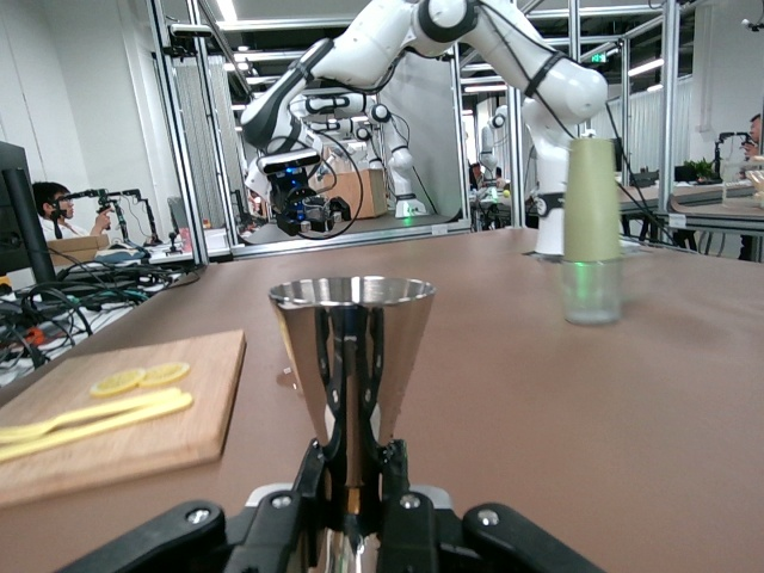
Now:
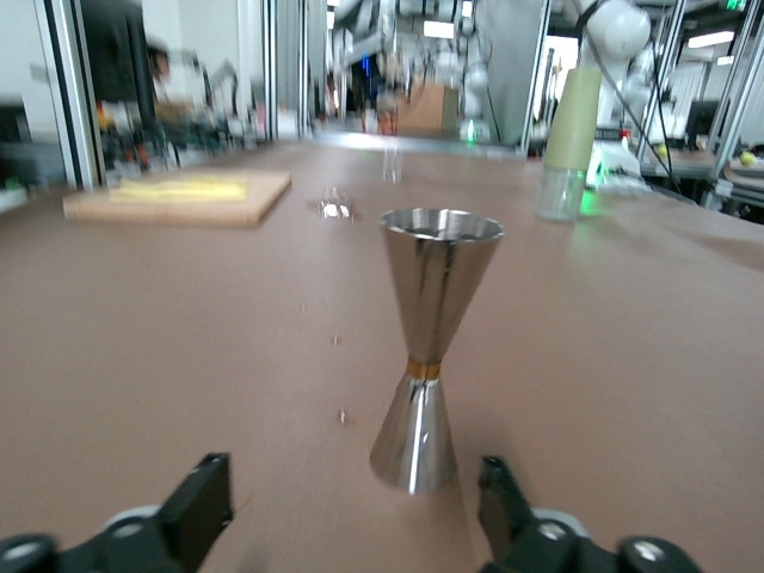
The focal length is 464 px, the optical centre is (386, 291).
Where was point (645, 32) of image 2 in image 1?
[603, 89]
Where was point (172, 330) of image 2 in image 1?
out of view
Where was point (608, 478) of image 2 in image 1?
out of view
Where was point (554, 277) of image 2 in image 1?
[726, 463]
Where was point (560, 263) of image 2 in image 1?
[694, 418]
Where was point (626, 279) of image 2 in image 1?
out of view
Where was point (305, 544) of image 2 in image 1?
out of view
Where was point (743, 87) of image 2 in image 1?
[663, 123]
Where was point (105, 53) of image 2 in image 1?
out of view
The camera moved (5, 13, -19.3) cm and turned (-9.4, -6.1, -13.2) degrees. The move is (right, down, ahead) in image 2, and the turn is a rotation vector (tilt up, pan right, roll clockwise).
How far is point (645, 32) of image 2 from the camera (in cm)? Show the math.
Same point in image 1: (603, 89)
Lens distortion: small
Without the rotation = (603, 89) rotated by (9.4, 6.1, 13.2) degrees = (746, 46)
Disparity in x = 746 - 645 = 101 px
Pixels from centre = 746 - 386 = 360 px
Depth = (focal length * move right - pixels from centre * move ahead) / disparity = (464 * 5 - 360 * (-19.3)) / 101 = (2320 - (-6948)) / 101 = 9268 / 101 = 91.8 cm
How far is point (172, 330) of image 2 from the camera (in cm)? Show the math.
Same point in image 1: out of view, so can't triangulate
Depth ~ 31.9 cm
